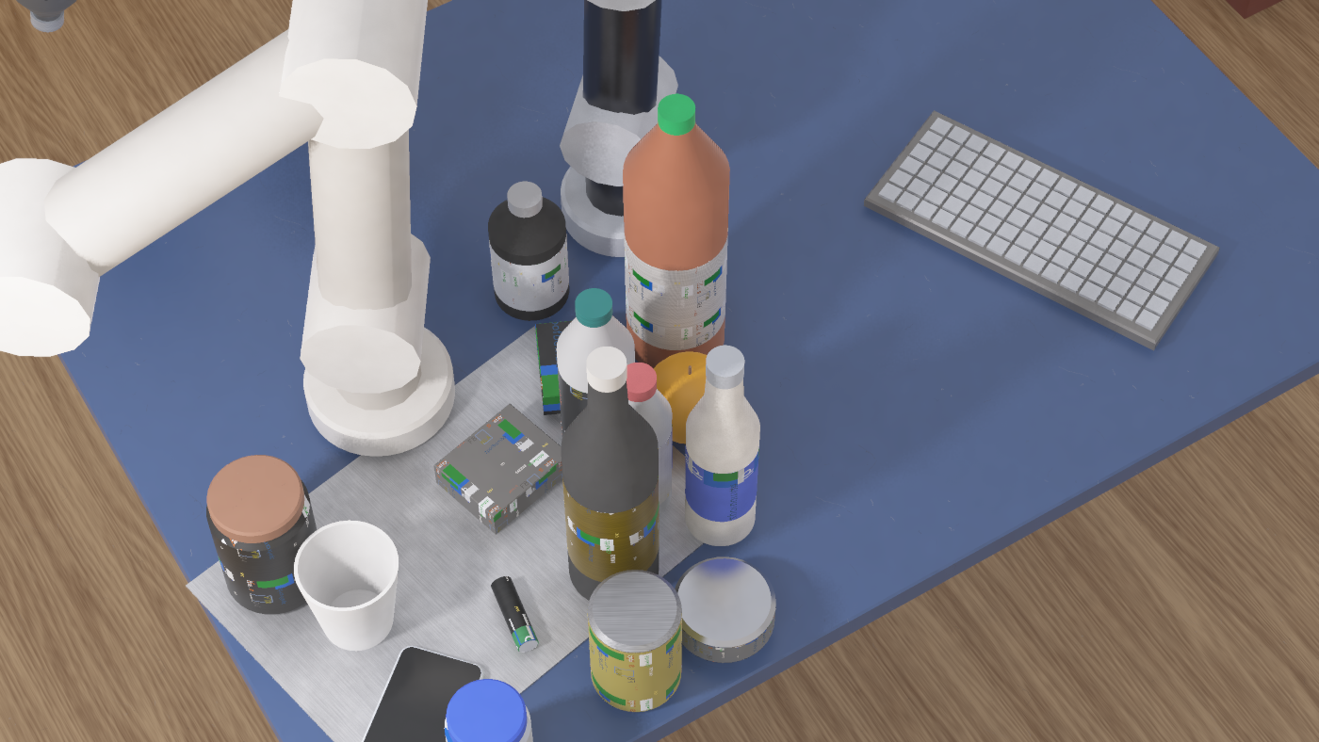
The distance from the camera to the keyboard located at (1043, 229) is two hundred twenty-two centimetres.
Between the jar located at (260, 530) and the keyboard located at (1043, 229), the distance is seventy-eight centimetres.
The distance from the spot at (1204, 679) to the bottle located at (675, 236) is one hundred seventeen centimetres.
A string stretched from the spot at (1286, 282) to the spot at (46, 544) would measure one hundred fifty-five centimetres.
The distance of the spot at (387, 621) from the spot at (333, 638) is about five centimetres.
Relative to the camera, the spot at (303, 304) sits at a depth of two hundred twenty centimetres.
